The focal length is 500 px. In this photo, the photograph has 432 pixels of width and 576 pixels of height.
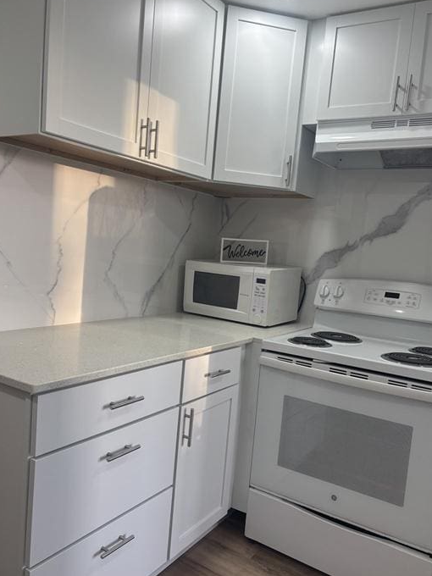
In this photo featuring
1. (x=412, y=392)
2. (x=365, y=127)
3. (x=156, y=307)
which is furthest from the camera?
(x=156, y=307)

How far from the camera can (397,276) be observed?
2305mm

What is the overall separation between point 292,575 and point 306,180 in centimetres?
171

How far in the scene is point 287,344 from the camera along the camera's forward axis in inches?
76.7

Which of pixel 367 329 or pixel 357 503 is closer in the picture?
pixel 357 503

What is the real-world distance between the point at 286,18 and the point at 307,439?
70.8 inches

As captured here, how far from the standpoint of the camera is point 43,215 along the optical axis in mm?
1840

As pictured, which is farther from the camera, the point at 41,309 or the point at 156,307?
the point at 156,307

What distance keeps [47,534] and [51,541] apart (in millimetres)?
29

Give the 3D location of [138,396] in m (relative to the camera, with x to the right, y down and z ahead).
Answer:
(-0.24, 0.33, 1.51)

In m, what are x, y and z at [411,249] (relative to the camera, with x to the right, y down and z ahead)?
(0.89, -0.17, 2.27)

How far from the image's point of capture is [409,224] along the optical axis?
228cm

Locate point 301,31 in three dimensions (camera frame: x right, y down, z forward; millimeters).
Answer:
(381, -1136, 2234)

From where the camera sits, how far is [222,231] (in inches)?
112

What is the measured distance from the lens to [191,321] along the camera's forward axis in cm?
233

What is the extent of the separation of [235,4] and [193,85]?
0.45m

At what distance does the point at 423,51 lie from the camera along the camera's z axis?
195cm

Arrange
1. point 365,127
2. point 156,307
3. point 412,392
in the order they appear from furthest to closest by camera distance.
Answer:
point 156,307
point 365,127
point 412,392

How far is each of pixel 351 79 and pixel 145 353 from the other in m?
1.44

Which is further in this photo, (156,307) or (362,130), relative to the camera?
(156,307)

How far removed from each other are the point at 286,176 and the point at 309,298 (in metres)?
0.64

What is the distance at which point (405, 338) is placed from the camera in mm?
2196

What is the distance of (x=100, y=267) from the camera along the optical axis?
2107mm
